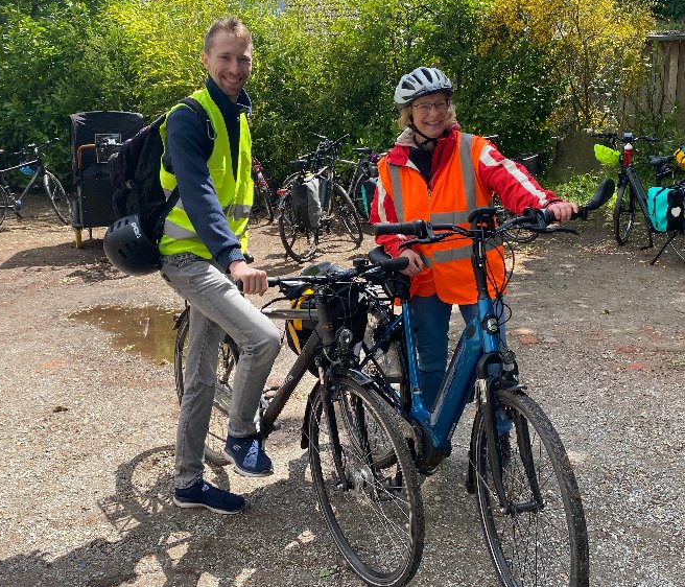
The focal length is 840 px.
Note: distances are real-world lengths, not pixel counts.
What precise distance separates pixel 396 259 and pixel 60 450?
2.36 meters

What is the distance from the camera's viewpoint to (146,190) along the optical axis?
3.47 meters

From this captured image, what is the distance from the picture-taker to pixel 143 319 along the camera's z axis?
6939mm

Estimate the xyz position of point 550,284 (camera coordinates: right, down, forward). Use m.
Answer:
(1.89, -0.08, 7.70)

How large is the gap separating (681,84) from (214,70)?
11.4 metres

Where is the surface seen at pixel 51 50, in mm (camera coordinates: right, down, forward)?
(-4645, -3877, 13388)

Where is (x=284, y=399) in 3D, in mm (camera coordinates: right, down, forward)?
(-259, 472, 3769)

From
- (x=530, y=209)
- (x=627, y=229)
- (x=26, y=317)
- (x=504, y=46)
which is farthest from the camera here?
(x=504, y=46)

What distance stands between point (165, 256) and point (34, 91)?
11440 millimetres

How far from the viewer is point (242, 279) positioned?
9.76 feet

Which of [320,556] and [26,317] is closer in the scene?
[320,556]

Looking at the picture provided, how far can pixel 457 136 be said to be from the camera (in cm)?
350

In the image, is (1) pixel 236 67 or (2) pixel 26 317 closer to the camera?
(1) pixel 236 67

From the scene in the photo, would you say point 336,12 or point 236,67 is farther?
point 336,12

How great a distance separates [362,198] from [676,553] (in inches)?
283

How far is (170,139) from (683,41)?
1159cm

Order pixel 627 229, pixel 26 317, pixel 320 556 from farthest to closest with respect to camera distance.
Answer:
1. pixel 627 229
2. pixel 26 317
3. pixel 320 556

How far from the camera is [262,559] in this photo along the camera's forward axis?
3.38 metres

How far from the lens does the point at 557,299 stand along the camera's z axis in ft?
23.5

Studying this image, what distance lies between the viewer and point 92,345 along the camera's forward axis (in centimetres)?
628

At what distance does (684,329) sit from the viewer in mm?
6210

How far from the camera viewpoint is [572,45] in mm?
11151

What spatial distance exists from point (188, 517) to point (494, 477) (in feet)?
4.96
